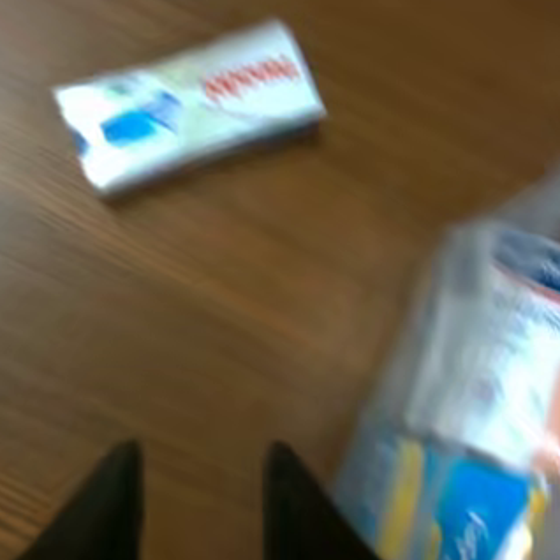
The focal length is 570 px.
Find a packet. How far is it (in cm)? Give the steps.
Location: (157, 117)
Edges: (76, 144), (305, 64)
Size in the image = sqrt((305 - 76)^2 + (144 - 64)^2) = 243 px
True size ≈ 12.1 cm
Depth = focal length * true size / size in the image = 570 * 12.1 / 243 = 28.4 cm
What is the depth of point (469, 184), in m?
0.32
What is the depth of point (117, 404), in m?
0.29
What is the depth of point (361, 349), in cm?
30.6
